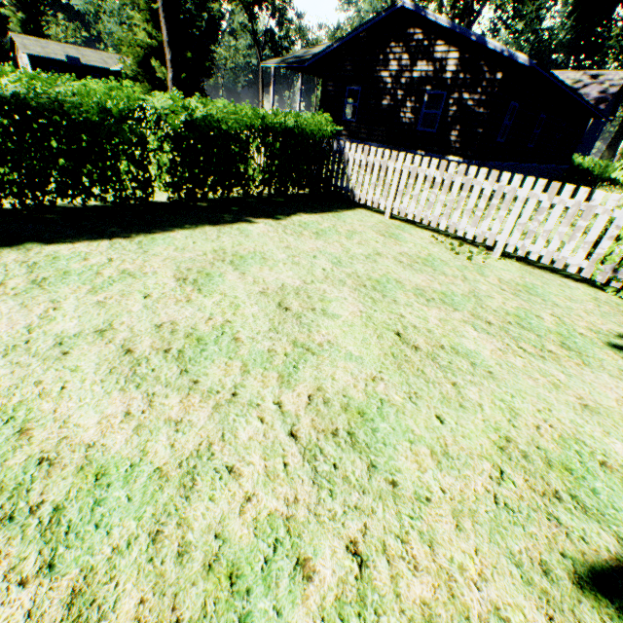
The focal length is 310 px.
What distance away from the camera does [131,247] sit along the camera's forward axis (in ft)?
13.9

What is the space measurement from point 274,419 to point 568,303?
4611mm

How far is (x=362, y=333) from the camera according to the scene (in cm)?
316

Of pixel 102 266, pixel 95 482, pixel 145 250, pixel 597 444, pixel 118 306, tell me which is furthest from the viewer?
pixel 145 250

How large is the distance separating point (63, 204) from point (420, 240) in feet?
21.3

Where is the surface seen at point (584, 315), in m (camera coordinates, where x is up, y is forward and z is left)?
(-0.06, 4.15, -3.64)

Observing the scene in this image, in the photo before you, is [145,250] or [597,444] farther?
[145,250]

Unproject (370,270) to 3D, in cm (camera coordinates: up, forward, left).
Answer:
(61, 458, -87)

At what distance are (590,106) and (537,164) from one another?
12.0ft

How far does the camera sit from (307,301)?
3.57m

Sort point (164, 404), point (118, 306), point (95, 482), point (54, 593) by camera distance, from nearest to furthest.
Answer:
point (54, 593)
point (95, 482)
point (164, 404)
point (118, 306)

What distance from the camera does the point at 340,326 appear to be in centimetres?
321

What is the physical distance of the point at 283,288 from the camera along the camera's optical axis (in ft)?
12.3

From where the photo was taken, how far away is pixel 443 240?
6.35 m

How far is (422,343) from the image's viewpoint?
314 centimetres

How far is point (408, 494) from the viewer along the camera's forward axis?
1.81m

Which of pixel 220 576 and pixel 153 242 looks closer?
pixel 220 576

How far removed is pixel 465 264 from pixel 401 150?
13.3 m

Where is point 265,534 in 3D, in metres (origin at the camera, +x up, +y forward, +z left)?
(-1.11, 1.55, 0.23)

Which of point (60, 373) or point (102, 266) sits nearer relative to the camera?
point (60, 373)

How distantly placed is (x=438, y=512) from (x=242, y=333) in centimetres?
201

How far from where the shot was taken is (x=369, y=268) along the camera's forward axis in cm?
464

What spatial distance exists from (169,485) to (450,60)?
18044mm
